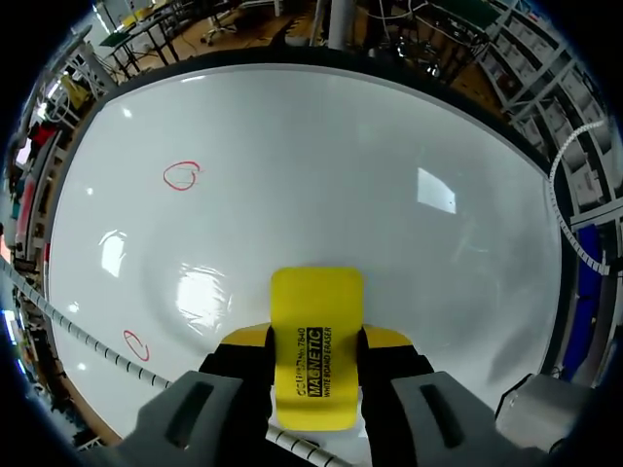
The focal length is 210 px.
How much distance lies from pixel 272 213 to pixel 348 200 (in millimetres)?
53

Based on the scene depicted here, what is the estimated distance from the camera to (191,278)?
12.8cm

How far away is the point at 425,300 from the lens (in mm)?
129

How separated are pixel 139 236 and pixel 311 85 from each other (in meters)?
0.21

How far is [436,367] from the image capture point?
0.393 ft

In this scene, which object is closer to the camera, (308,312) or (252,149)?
(308,312)

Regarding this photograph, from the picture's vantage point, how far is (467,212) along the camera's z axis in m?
0.14

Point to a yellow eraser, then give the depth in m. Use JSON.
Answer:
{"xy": [317, 297], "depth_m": 0.098}

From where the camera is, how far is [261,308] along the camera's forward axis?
0.414 feet

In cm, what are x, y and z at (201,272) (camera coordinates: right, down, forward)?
(-8.2, 2.5, 12.9)

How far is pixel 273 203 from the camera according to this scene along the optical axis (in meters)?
0.14

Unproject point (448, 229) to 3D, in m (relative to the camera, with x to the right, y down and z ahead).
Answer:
(0.104, -0.007, 0.138)

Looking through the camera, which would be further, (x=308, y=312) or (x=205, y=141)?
(x=205, y=141)

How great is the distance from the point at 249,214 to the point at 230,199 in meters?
0.02

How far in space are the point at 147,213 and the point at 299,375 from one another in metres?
0.17

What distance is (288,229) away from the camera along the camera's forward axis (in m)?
0.14

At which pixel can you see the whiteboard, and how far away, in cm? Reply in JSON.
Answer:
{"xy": [388, 165], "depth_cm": 14.5}

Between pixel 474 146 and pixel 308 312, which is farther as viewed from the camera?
pixel 474 146

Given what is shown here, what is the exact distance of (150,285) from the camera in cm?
12.5
